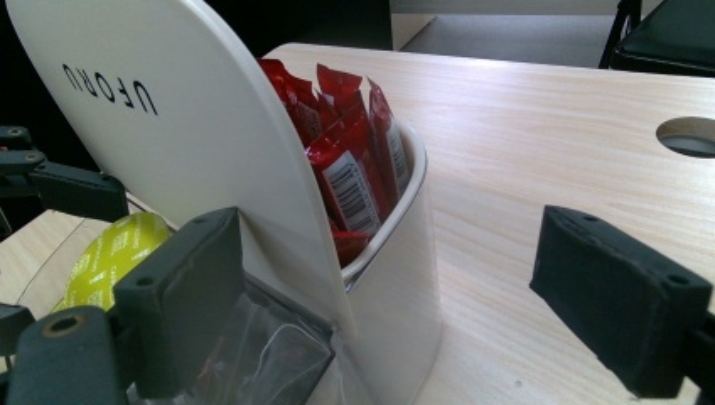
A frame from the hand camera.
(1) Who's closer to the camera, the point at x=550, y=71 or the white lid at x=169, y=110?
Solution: white lid at x=169, y=110
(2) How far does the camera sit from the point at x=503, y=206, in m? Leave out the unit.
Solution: 0.272
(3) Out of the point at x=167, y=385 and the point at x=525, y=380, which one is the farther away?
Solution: point at x=525, y=380
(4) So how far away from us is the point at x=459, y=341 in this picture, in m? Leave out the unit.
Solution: 0.213
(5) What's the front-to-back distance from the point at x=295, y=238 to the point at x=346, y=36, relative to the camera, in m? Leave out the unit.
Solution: 1.141
